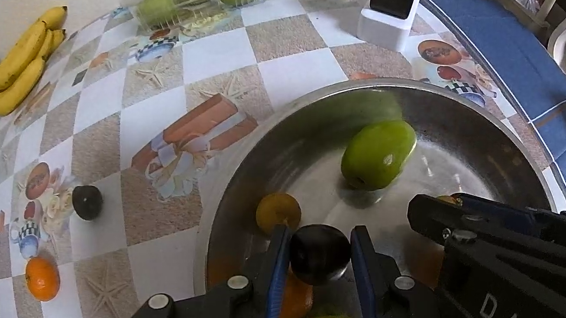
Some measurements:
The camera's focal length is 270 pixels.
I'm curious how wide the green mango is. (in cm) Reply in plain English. I'd put it at 3.4 cm.
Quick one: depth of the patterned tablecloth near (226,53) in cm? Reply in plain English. It's 21.7 cm away.
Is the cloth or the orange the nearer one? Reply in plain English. The orange.
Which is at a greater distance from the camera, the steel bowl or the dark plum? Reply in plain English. I think the steel bowl.
